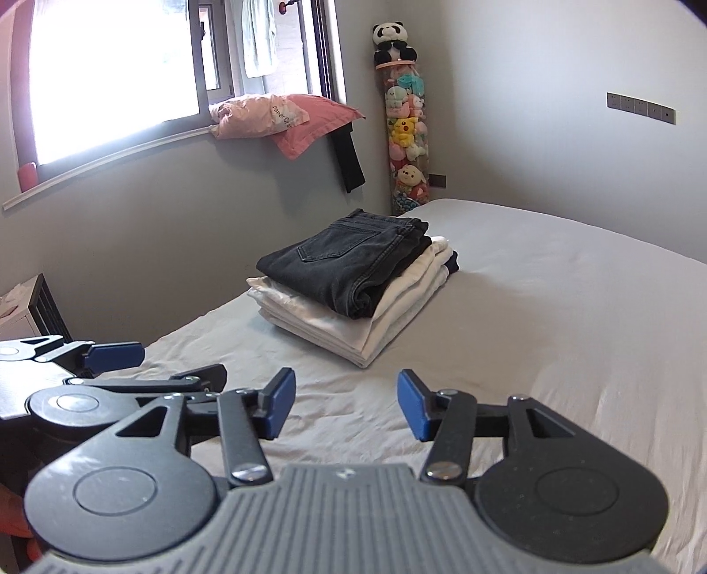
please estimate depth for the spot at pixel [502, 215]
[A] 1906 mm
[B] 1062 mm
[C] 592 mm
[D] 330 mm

B

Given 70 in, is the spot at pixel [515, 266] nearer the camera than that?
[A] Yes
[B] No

A

